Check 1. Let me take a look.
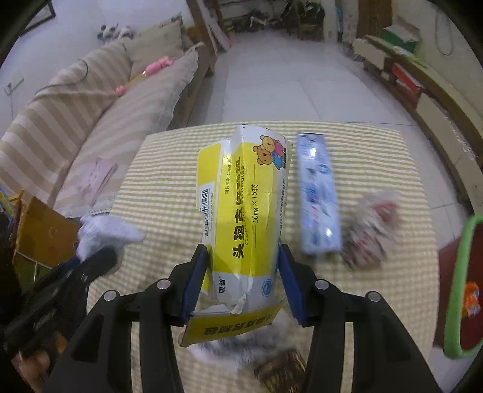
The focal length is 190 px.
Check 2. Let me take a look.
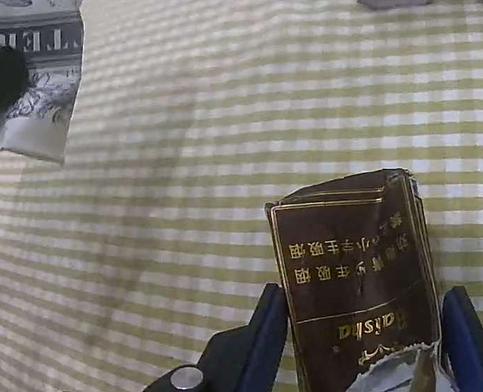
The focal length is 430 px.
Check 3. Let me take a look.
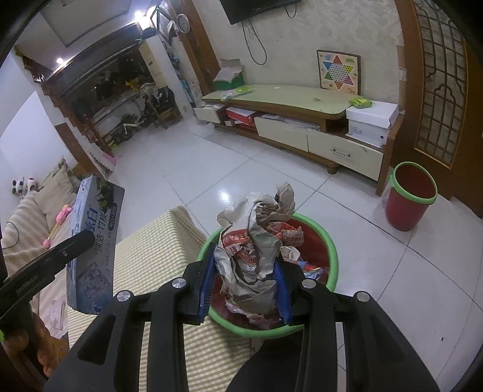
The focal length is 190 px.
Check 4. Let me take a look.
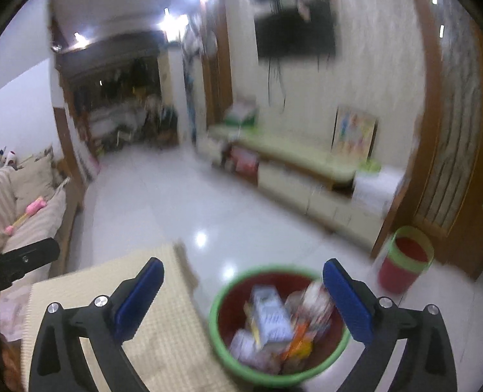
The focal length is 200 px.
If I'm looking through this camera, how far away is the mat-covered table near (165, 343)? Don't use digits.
ten inches

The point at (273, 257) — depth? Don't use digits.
thirty-nine inches

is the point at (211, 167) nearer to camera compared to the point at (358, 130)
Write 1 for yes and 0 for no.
0

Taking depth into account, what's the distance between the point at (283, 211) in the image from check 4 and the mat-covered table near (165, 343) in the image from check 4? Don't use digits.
forty-seven inches

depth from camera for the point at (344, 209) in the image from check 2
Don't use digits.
four inches

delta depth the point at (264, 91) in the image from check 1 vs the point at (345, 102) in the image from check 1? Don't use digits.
eight inches

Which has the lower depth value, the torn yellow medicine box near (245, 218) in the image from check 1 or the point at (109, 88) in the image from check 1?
the torn yellow medicine box near (245, 218) in the image from check 1

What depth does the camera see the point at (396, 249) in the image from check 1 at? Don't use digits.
seven inches

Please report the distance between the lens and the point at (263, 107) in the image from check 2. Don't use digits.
eight inches

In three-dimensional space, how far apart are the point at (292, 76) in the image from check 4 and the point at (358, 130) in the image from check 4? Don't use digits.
twenty-seven inches

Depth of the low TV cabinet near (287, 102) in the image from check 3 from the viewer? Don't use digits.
thirty-eight inches

